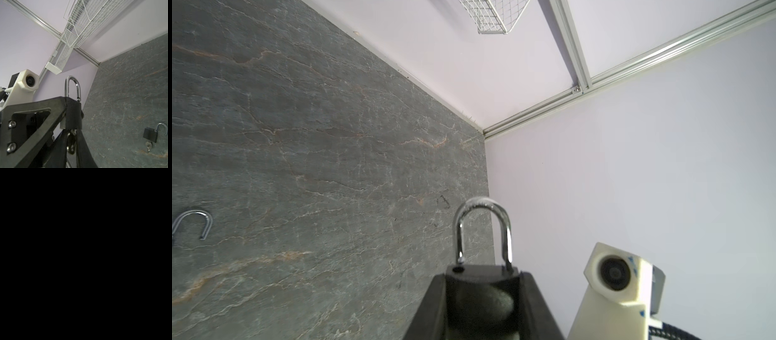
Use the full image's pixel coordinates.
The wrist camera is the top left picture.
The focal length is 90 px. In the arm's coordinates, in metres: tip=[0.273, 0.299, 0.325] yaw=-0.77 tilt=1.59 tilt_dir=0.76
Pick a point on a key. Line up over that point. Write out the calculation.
Key: pixel (72, 132)
Where the gripper would land: (70, 134)
Error right in the picture ≈ 0.006 m
Error up in the picture ≈ -0.002 m
Picture right, in the arm's axes = (cos(yaw), sin(yaw)) = (cos(-0.77), sin(-0.77)) = (0.718, -0.696)
Picture up, in the arm's axes = (-sin(yaw), cos(yaw)) = (0.696, 0.718)
Move = error right · picture right + error up · picture up = 0.006 · (0.718, -0.696) + (-0.002) · (0.696, 0.718) = (0.003, -0.006) m
New position = tip + move = (0.273, 0.299) + (0.003, -0.006) = (0.276, 0.293) m
Length of the move = √(0.003² + (-0.006)²) = 0.007 m
Already lined up (within 0.02 m)? 0.007 < 0.02, so yes
